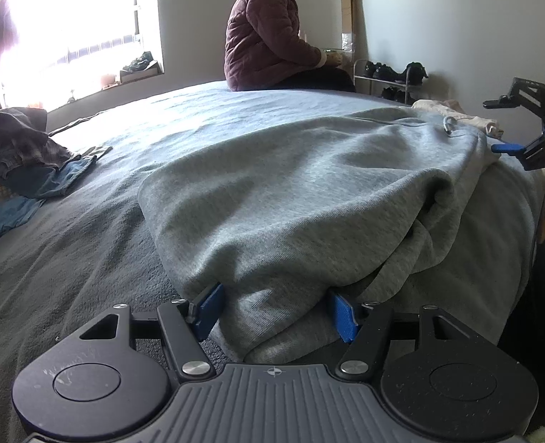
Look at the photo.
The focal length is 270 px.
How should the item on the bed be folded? Grip it gently by its edges, lay it flat and smooth out the wrinkles before folding it over.
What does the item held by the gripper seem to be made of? It seems to be made of soft fabric.
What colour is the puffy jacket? The puffy jacket is maroon.
For this photo, is the shoe rack near (392, 78) or the point at (179, 21) closer to the camera? The shoe rack near (392, 78).
What is the direct line distance between the maroon quilted jacket near (267, 42) and the shoe rack near (392, 78), in mm? 976 mm.
Tell me how far into the scene the maroon quilted jacket near (267, 42) sits, measured from the camera. Use mm. 912 mm.
